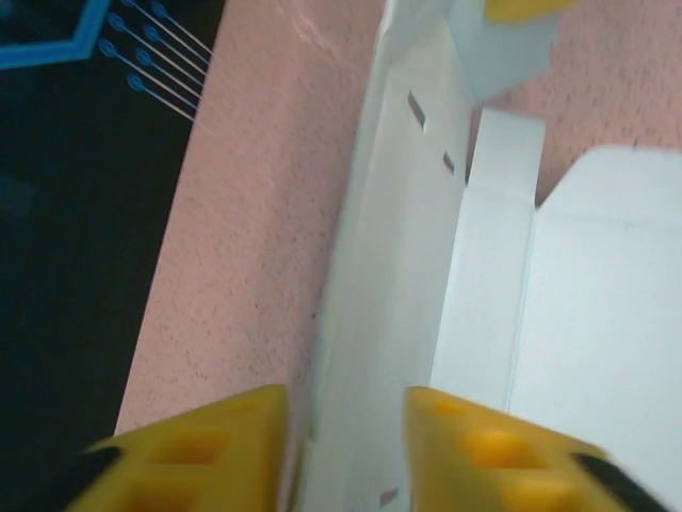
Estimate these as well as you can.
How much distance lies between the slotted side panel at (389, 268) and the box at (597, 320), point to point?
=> 0.128 metres.
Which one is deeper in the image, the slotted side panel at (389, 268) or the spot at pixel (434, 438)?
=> The slotted side panel at (389, 268).
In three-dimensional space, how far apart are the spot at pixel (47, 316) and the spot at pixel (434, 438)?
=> 0.459 metres.
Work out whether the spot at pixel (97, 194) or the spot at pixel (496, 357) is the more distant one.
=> The spot at pixel (97, 194).
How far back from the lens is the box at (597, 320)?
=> 0.202 metres.
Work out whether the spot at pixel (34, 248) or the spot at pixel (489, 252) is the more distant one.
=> The spot at pixel (34, 248).
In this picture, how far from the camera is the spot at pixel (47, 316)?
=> 0.407 metres.
